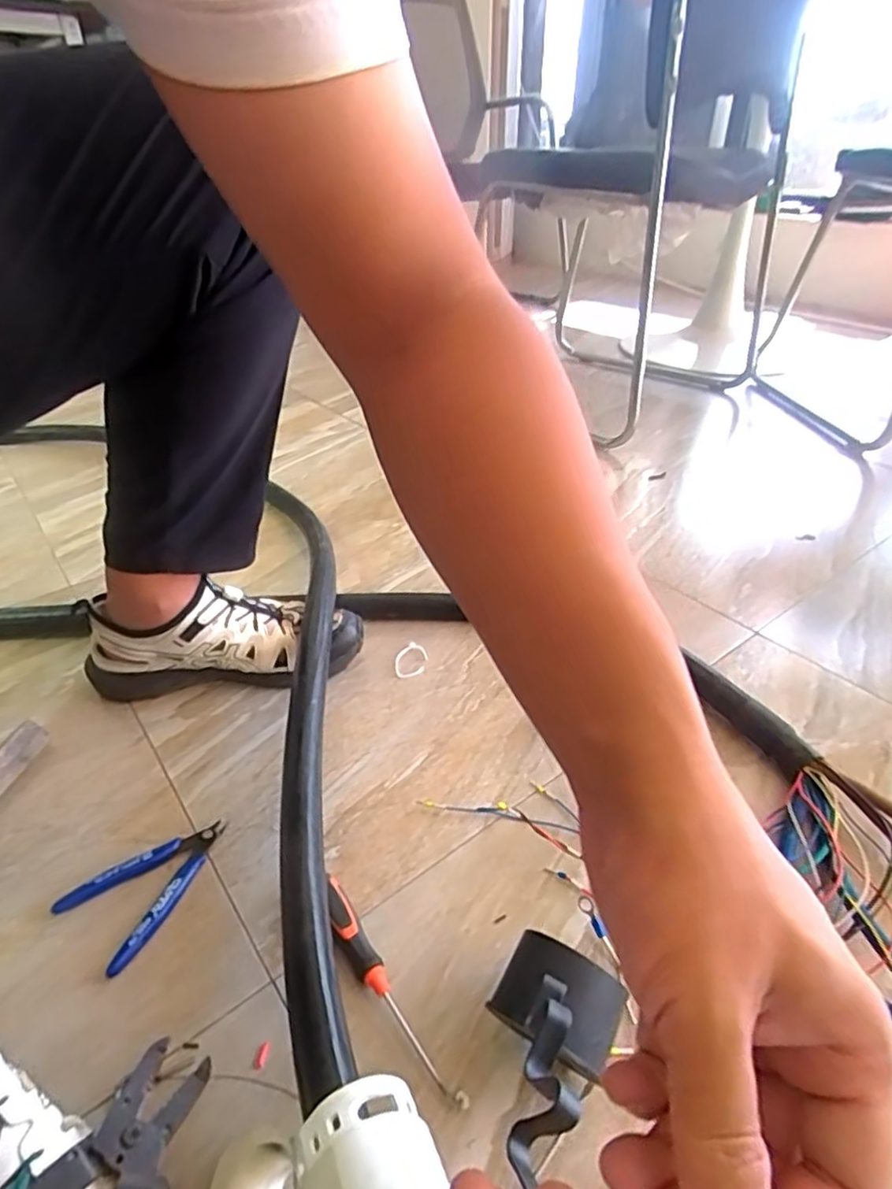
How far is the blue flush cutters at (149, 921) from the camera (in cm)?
46.8
